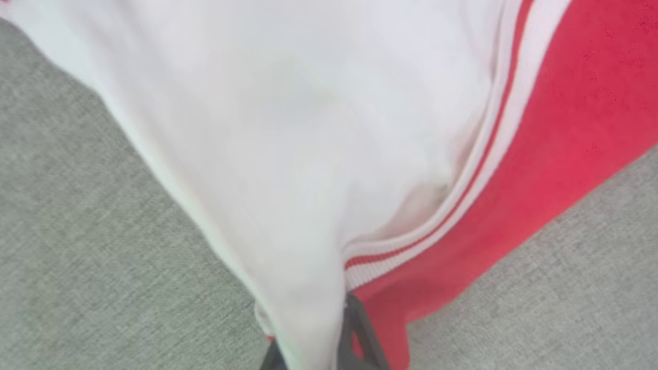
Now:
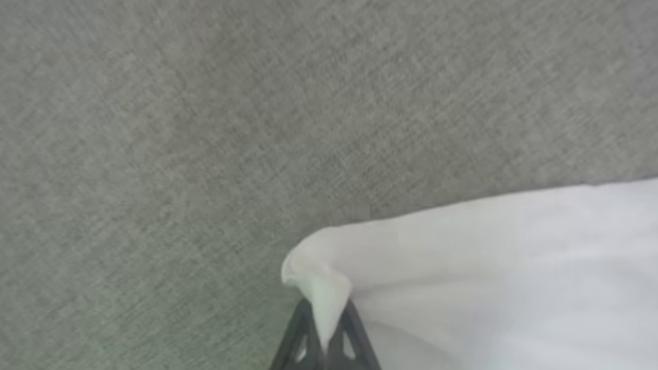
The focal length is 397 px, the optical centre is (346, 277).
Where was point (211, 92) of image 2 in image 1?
out of view
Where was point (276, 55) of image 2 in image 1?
out of view
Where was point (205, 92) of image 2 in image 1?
out of view
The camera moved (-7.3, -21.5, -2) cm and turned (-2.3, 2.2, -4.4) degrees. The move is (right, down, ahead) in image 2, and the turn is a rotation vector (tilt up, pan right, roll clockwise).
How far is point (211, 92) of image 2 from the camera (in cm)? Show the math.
Match in image 1: out of view, so can't triangulate
Depth by eye ~ 8.5 cm
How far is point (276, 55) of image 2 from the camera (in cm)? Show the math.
Match in image 1: out of view, so can't triangulate
Depth by eye ~ 8.3 cm
